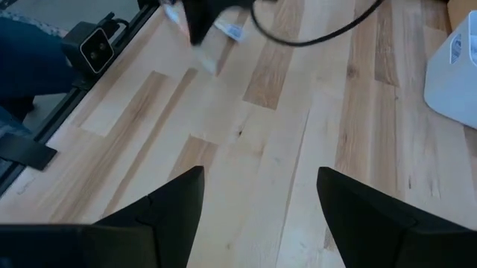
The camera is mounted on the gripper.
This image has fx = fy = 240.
Q: How far laterally do the gripper fingers have to travel to be aligned with the white bin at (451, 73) in m? No need to be exact. Tell me briefly.
A: Roughly 0.27 metres to the right for the white bin.
Q: how far forward must the claw go to be level with the white bin
I need it in m. No need to be exact. Tell me briefly.
A: That'd be 0.23 metres.
Q: Up or down, and how much, to bring the fingers in line with the white bin in the wrist camera picture in m? No need to be exact. Tell me briefly.
A: Move 0.02 metres up.
